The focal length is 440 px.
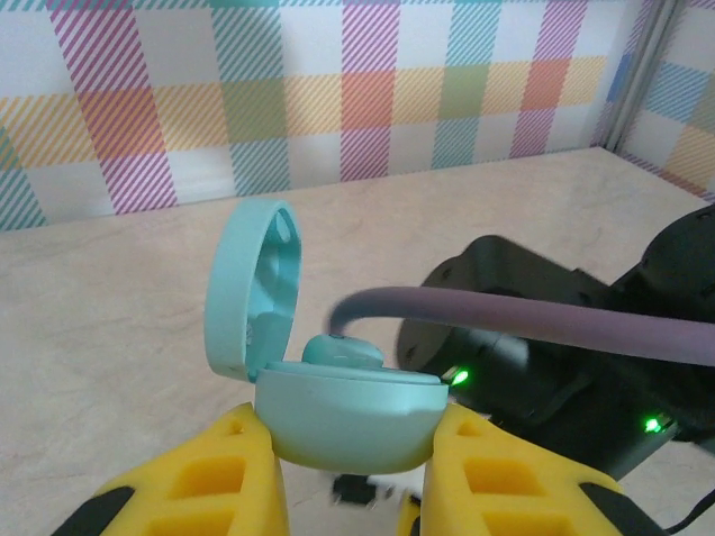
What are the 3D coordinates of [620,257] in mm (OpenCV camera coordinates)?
(352, -13, 592)

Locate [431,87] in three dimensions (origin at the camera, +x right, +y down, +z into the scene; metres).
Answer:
(0.119, -0.294, 0.717)

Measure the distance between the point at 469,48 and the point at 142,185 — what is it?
1.794 ft

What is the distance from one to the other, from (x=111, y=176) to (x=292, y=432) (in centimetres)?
64.3

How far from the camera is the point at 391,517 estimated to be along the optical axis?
31.9cm

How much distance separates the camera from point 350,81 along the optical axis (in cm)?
66.1

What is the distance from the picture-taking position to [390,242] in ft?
1.965

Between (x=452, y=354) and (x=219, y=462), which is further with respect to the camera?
(x=452, y=354)

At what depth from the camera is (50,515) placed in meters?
0.308

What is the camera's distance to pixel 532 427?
18.7 centimetres

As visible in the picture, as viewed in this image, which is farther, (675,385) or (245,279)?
(675,385)

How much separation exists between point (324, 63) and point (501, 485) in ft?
2.148

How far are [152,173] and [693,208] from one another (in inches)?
33.05

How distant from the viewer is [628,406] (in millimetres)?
182

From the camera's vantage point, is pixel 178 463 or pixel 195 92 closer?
pixel 178 463

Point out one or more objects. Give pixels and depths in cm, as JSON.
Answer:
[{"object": "open charging case", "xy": [346, 415], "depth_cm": 7.2}]

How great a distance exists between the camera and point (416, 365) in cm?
18.1

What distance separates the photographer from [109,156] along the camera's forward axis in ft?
1.935
